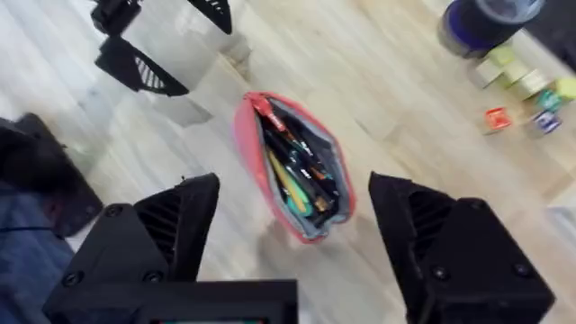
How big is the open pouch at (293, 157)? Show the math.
True span ≈ 20.8 cm
Opposite edges: (254, 91), (333, 224)
Span in the image = √((333 - 254)² + (224 - 91)²) = 155 px
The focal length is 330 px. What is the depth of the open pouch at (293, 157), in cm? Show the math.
Distance from the camera = focal length · true span / span in the image = 330 · 20.8 / 155 = 44.3 cm
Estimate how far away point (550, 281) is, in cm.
45.8
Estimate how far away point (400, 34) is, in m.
0.543
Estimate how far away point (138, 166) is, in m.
0.506
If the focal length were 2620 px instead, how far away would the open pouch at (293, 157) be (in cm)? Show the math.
Distance from the camera = focal length · true span / span in the image = 2620 · 20.8 / 155 = 351.6 cm
